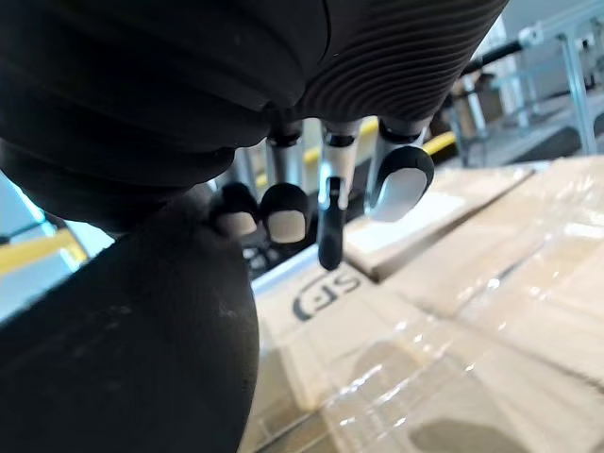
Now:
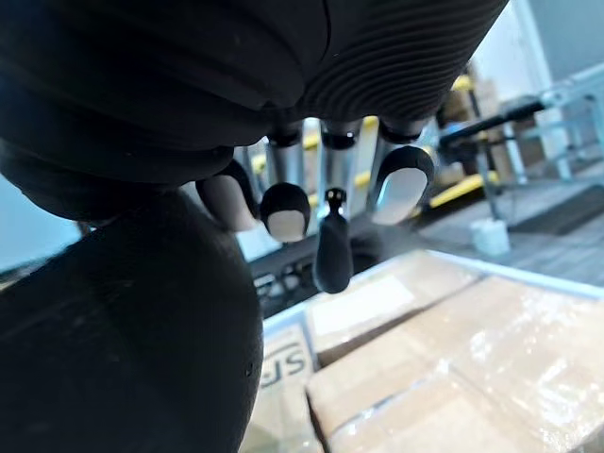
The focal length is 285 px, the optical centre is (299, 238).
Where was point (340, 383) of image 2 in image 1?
[425, 280]
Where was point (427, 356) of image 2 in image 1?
[524, 231]
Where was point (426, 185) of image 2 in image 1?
on the gripper
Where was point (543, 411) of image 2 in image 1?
out of view
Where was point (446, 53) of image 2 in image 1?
on the gripper
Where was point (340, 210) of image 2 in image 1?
moved
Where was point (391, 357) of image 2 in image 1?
[476, 246]
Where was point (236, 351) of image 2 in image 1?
on the gripper
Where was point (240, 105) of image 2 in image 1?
on the gripper
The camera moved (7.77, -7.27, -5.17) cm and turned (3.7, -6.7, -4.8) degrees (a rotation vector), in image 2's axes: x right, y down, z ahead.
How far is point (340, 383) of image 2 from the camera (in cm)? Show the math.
In image 1: (425, 280)
Lens distortion: small
With the camera's turn undone = (425, 280) rotated by (-3.7, 6.7, 4.8) degrees = (464, 315)
Parallax in x = 464 - 340 = 124 px
Pixels from centre = 464 - 299 = 165 px
Depth = (focal length * move right - pixels from centre * move ahead) / parallax = (285 * 7.77 - 165 * (-5.17)) / 124 = (2214.45 - (-853.05)) / 124 = 3067.5 / 124 = 24.7 cm
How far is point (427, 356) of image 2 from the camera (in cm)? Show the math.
In image 1: (524, 231)
Lens distortion: small
With the camera's turn undone = (524, 231) rotated by (-3.7, 6.7, 4.8) degrees = (584, 272)
Parallax in x = 584 - 427 = 157 px
Pixels from centre = 584 - 299 = 285 px
Depth = (focal length * move right - pixels from centre * move ahead) / parallax = (285 * 7.77 - 285 * (-5.17)) / 157 = (2214.45 - (-1473.45)) / 157 = 3687.9 / 157 = 23.5 cm
